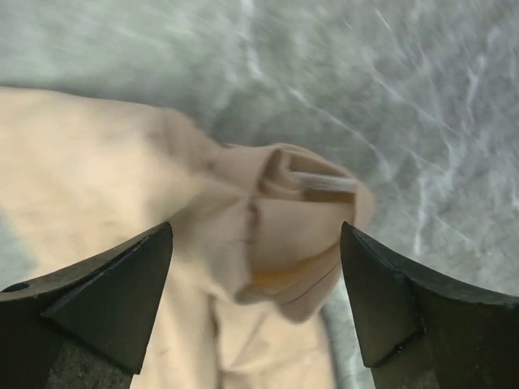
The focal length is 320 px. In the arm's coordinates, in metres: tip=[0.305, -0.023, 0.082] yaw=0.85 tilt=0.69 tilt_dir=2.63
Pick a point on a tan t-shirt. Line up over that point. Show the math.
Tan t-shirt: pixel (300, 218)
Where the gripper would land: (262, 221)
Error right in the picture ≈ 0.019 m
Error up in the picture ≈ -0.001 m
Picture right, in the arm's axes = (cos(yaw), sin(yaw)) = (cos(0.85), sin(0.85)) = (0.660, 0.751)
Picture up, in the arm's axes = (-sin(yaw), cos(yaw)) = (-0.751, 0.660)
Move = error right × picture right + error up × picture up = 0.019 × (0.660, 0.751) + (-0.001) × (-0.751, 0.660) = (0.013, 0.014) m
New position = tip + move = (0.305, -0.023) + (0.013, 0.014) = (0.318, -0.009) m
Length of the move = √(0.013² + 0.014²) = 0.019 m
Lined up already (within 0.02 m)? 0.019 < 0.02, so yes
